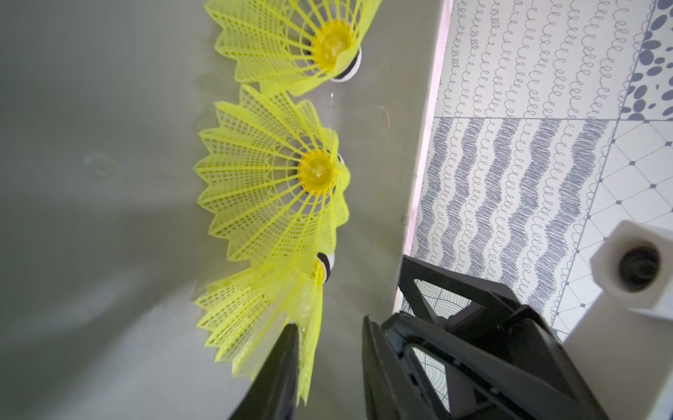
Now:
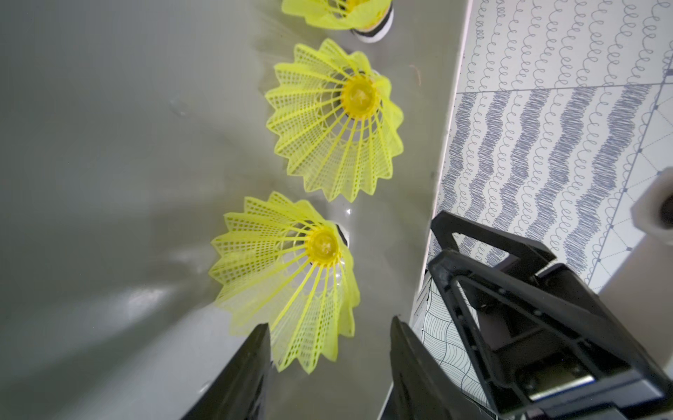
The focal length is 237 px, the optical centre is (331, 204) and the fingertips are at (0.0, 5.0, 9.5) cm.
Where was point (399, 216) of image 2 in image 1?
[370, 256]
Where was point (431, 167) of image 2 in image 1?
[401, 211]
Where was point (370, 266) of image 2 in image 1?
[338, 308]
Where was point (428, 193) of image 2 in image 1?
[399, 234]
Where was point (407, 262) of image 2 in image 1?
[377, 305]
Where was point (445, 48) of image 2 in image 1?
[413, 91]
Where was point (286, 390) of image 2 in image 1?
out of view
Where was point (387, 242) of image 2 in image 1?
[357, 284]
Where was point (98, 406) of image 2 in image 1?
out of view
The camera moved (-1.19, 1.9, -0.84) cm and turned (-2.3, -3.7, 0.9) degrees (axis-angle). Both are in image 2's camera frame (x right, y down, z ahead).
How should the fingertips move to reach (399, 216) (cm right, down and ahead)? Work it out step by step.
Same point in image 1: (370, 256)
Lens distortion: small
Without the rotation = (370, 256) rotated by (2.3, 3.7, -0.9) degrees = (386, 246)
Parallax in y = 246 - 216 = 30 px
Pixels from centre = 246 - 204 = 42 px
Depth = (focal length * move down - pixels from centre * move ahead) / parallax = (237 * 1.9 - 42 * (-0.84)) / 30 = (450.3 - (-35.28)) / 30 = 485.58 / 30 = 16.2 cm
Right of the camera = (x - centre x) * depth / focal length = (399 - 331) * 16.2 / 237 = 4.6 cm
Down from the camera = (y - centre y) * depth / focal length = (216 - 204) * 16.2 / 237 = 0.8 cm
Offset = (right, down, depth) - fingertips = (4.6, 0.8, 16.2) - (0.0, 5.0, 9.5) = (4.6, -4.2, 6.7) cm
Would the fingertips close on that exact spot? no
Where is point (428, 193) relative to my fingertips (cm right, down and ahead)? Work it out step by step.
Same point in image 1: (399, 234)
Lens distortion: small
Without the rotation = (399, 234) rotated by (2.3, 3.7, -0.9) degrees = (416, 224)
Parallax in y = 224 - 193 = 31 px
Pixels from centre = 224 - 204 = 20 px
Depth = (focal length * move down - pixels from centre * move ahead) / parallax = (237 * 1.9 - 20 * (-0.84)) / 31 = (450.3 - (-16.8)) / 31 = 467.1 / 31 = 15.1 cm
Right of the camera = (x - centre x) * depth / focal length = (428 - 331) * 15.1 / 237 = 6.2 cm
Down from the camera = (y - centre y) * depth / focal length = (193 - 204) * 15.1 / 237 = -0.7 cm
Offset = (right, down, depth) - fingertips = (6.2, -0.7, 15.1) - (0.0, 5.0, 9.5) = (6.2, -5.7, 5.6) cm
Would the fingertips close on that exact spot? no
